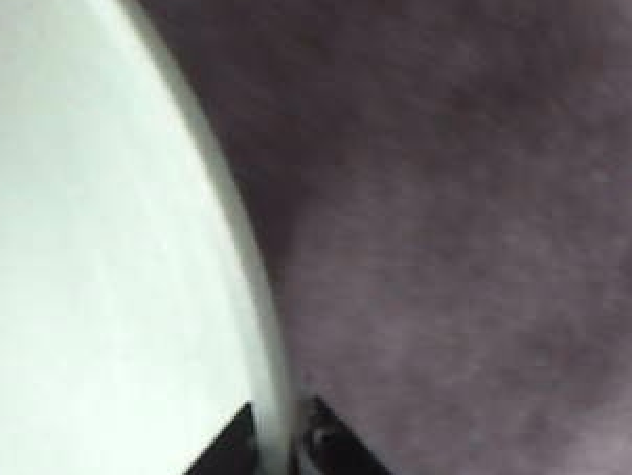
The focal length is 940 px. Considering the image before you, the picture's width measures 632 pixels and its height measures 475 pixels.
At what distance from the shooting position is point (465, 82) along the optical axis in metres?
0.174

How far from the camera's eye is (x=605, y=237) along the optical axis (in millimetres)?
166

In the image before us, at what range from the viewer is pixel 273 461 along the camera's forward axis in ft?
0.372

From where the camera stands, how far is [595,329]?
0.168m

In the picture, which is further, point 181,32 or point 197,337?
point 181,32

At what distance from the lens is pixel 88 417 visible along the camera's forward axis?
0.521 feet

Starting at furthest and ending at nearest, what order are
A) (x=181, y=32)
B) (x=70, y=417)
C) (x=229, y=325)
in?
1. (x=181, y=32)
2. (x=70, y=417)
3. (x=229, y=325)

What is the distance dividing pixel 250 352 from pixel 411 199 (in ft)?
0.243

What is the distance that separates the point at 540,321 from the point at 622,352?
0.048 feet

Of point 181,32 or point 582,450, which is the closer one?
point 582,450

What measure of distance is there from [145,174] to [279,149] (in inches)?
2.10

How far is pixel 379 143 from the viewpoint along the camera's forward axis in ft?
0.596

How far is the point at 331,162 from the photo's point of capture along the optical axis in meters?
0.186

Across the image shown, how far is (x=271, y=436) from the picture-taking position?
11.5 cm

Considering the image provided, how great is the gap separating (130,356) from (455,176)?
68mm

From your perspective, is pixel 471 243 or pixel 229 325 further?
pixel 471 243

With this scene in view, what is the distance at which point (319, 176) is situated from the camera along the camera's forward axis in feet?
0.615

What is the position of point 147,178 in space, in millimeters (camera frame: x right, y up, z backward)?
(-25, 9, -141)

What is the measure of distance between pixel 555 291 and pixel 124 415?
79mm

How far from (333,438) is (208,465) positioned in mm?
17

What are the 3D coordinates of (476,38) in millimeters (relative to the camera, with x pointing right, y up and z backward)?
(29, 36, -172)

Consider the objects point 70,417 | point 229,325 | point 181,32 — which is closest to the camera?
point 229,325

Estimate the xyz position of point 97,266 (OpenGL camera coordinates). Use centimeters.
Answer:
(-3.5, -0.5, -15.1)
